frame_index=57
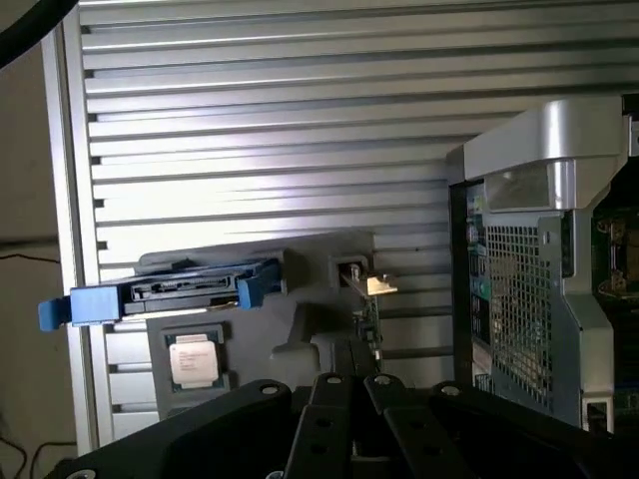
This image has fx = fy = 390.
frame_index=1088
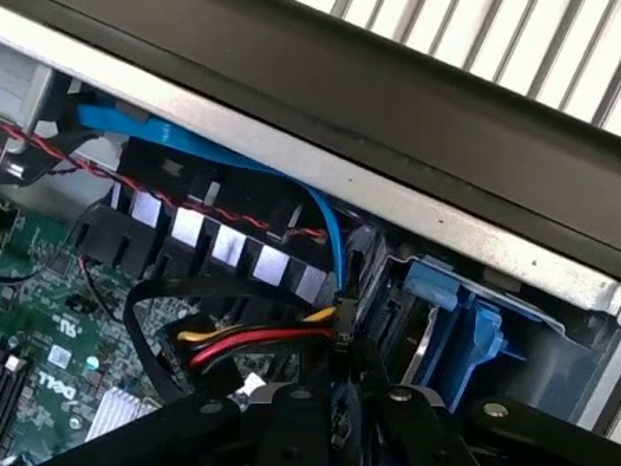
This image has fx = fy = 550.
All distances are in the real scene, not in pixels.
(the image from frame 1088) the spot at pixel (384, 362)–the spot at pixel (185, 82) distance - 109mm.
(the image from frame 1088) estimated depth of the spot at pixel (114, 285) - 333mm.
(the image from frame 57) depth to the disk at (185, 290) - 215mm.
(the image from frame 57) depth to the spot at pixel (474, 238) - 335mm.
